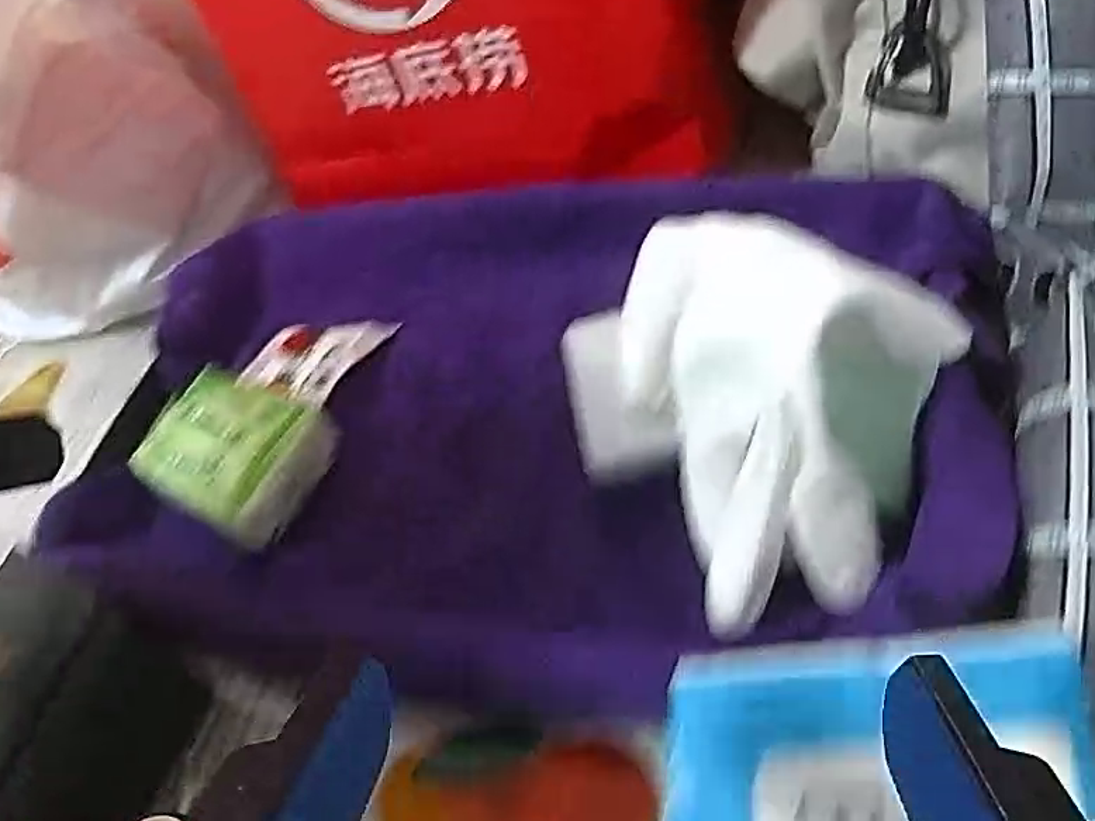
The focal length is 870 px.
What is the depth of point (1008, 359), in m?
0.255
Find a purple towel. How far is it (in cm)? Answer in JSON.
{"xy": [479, 554], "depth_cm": 27.6}
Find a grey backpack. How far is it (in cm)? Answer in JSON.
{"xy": [859, 4], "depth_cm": 30.2}
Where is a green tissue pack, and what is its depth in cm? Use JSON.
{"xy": [232, 455], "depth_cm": 29.1}
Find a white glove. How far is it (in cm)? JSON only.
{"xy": [760, 385], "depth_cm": 22.3}
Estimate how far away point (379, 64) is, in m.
0.347
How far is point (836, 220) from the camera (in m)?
0.322
